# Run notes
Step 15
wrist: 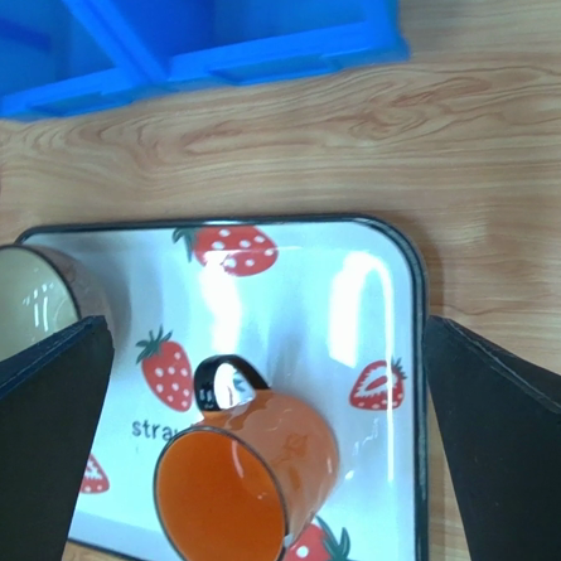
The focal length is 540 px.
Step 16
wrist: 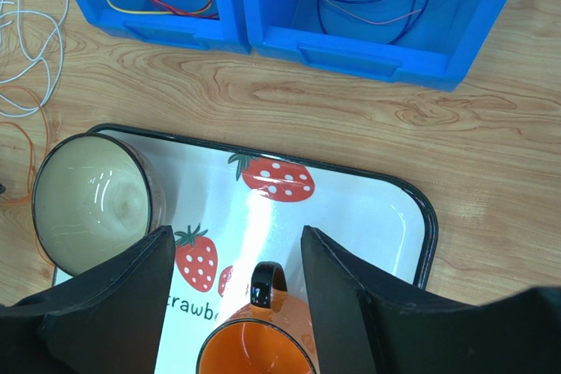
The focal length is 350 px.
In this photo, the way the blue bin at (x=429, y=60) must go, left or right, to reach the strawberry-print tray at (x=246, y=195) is left.
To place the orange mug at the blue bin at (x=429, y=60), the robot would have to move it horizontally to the right in the image.
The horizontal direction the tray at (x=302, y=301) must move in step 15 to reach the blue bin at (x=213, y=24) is left.
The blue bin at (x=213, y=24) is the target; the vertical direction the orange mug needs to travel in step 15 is up.
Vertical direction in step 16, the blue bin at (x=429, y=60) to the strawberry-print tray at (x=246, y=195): down.
